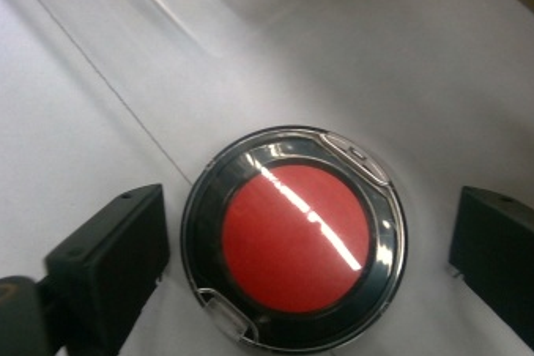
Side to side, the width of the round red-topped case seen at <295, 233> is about 6.2 centimeters.
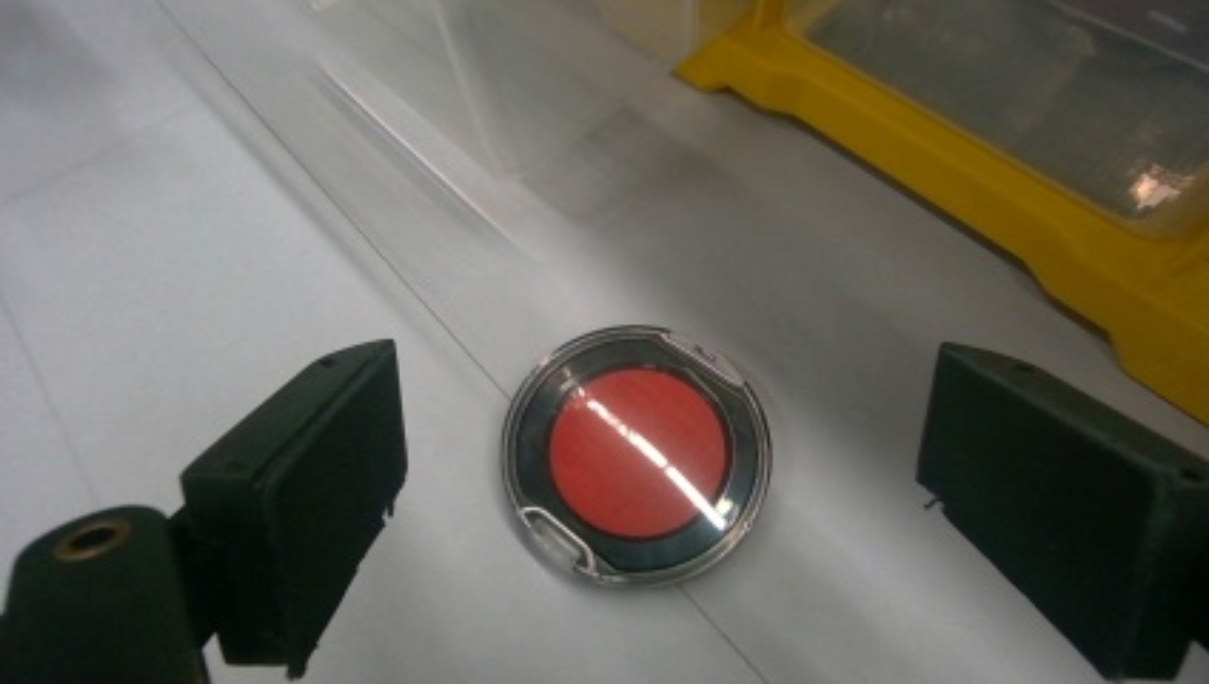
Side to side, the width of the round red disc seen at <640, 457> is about 4.0 centimeters.
